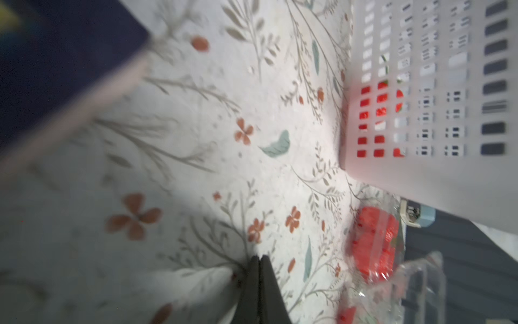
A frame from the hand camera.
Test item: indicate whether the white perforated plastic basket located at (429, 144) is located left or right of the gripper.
right

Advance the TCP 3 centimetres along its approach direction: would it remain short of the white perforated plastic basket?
Yes.

